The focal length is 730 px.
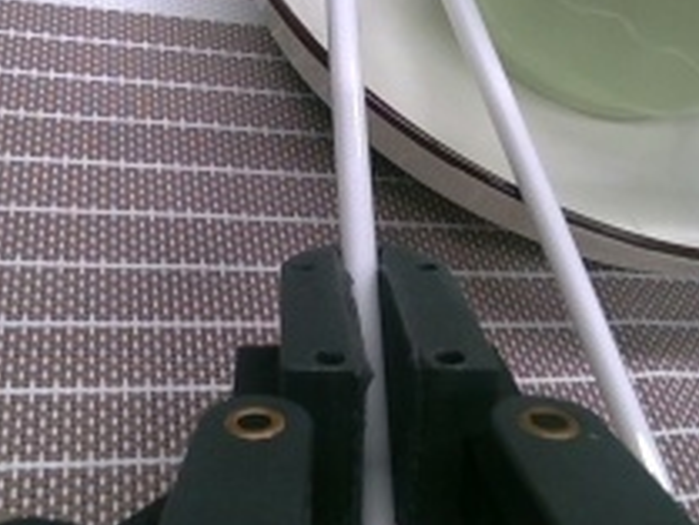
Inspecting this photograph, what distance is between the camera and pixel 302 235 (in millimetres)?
153

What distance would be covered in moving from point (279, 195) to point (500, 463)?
0.099 m

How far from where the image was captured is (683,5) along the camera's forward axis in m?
0.144

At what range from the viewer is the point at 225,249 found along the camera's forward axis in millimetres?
146

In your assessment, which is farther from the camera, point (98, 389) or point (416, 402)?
point (98, 389)

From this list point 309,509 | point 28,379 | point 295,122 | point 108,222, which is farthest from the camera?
point 295,122

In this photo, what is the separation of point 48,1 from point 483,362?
14.8 cm

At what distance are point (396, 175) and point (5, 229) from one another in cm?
8.6

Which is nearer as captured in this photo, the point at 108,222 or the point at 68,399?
the point at 68,399

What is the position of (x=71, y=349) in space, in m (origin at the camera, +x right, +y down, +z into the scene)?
(-0.049, 0.015, 0.124)

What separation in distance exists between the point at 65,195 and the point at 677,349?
0.444 feet

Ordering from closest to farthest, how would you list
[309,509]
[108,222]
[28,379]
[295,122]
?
[309,509], [28,379], [108,222], [295,122]

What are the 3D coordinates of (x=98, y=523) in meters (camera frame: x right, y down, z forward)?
(-0.039, 0.041, 0.109)

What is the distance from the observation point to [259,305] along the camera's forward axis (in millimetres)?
140

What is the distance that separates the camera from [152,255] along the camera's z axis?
139 millimetres

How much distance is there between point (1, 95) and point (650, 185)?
153mm

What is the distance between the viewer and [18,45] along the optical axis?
6.28 inches

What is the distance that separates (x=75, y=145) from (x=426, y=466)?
0.107 metres

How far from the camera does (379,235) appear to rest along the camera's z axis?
0.161 metres

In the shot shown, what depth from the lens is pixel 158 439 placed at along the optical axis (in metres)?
0.120

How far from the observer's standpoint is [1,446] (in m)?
0.111

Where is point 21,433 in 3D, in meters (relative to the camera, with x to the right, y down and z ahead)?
(-0.053, 0.028, 0.113)

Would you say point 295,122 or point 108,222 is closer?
point 108,222
